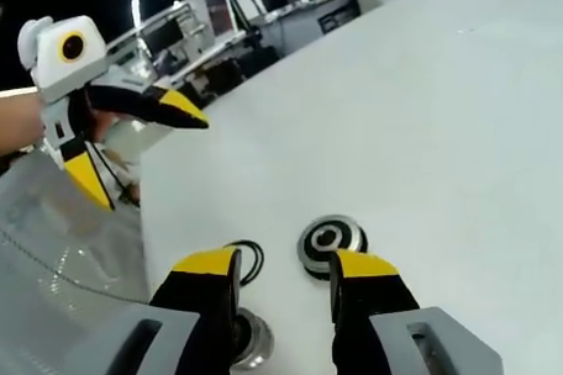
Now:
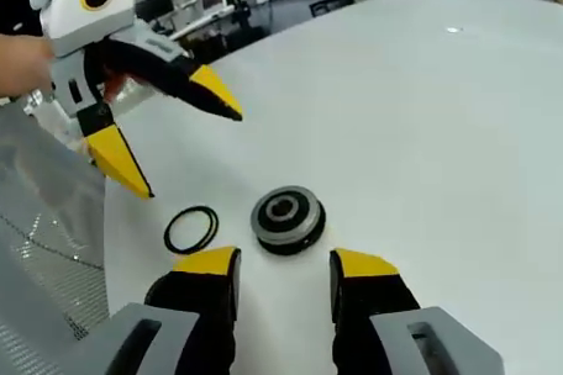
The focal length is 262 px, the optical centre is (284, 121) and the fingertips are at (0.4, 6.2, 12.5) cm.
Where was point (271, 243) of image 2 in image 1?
[317, 271]
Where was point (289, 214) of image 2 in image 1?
[334, 242]
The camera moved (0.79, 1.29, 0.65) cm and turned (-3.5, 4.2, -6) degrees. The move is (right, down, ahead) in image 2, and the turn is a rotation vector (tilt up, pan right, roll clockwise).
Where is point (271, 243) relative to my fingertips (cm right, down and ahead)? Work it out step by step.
In image 1: (317, 271)
Lens distortion: too large to triangulate
Depth ≈ 13.7 cm
Right of the camera ≈ -0.8 cm
Down from the camera ≈ 6.9 cm
Offset = (right, down, depth) - fingertips = (-0.8, 6.9, 13.7) - (0.4, 6.2, 12.5) = (-1.2, 0.7, 1.2) cm
Between the fingers? maybe
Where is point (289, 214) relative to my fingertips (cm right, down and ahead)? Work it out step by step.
In image 1: (334, 242)
Lens distortion: too large to triangulate
Depth ≈ 14.0 cm
Right of the camera ≈ 0.3 cm
Down from the camera ≈ 5.2 cm
Offset = (right, down, depth) - fingertips = (0.3, 5.2, 14.0) - (0.4, 6.2, 12.5) = (-0.1, -1.0, 1.5) cm
Between the fingers? maybe
